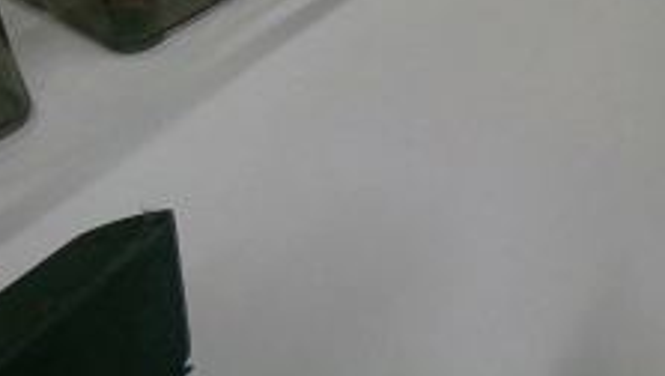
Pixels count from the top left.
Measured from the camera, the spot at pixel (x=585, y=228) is 7 in away.
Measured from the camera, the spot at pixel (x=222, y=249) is 7 in away.
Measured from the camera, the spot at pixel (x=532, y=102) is 8 in away.
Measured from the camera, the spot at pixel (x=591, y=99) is 8 in away.
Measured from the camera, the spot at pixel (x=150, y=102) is 8 in away.
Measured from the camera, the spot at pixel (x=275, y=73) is 9 in away.
